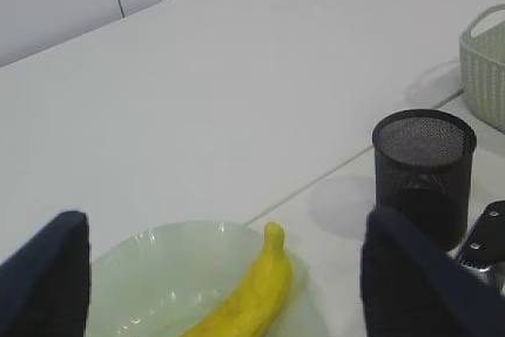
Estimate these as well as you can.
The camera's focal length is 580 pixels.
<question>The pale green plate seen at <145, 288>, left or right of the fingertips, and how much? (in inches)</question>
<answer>2.6 inches to the left to line up with the pale green plate seen at <145, 288>.</answer>
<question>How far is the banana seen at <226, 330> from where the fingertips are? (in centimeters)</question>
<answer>About 36.2 centimeters.</answer>
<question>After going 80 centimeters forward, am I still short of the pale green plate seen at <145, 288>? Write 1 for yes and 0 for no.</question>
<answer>0</answer>
